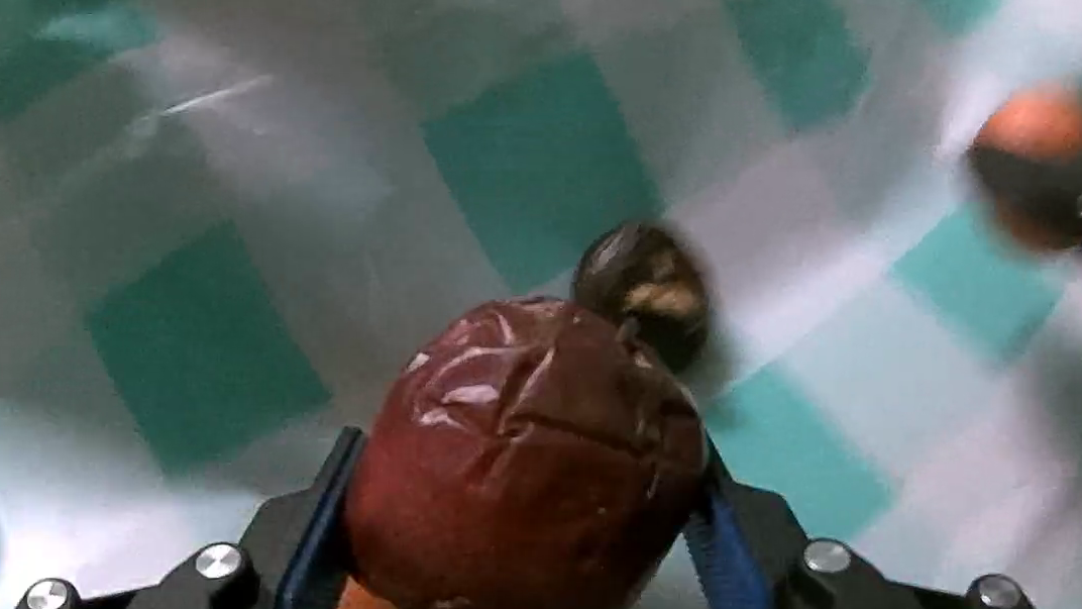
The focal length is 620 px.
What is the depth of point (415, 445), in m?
0.086
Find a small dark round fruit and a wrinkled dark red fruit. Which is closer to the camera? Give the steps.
Small dark round fruit: at (637, 274), depth ≈ 16.0 cm
Wrinkled dark red fruit: at (536, 457), depth ≈ 8.1 cm
Comparison: 8.1 < 16.0
Closer: wrinkled dark red fruit
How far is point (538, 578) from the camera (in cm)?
7.8
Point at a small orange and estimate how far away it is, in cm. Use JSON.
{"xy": [1046, 119], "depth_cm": 11.1}
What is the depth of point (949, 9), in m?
0.217
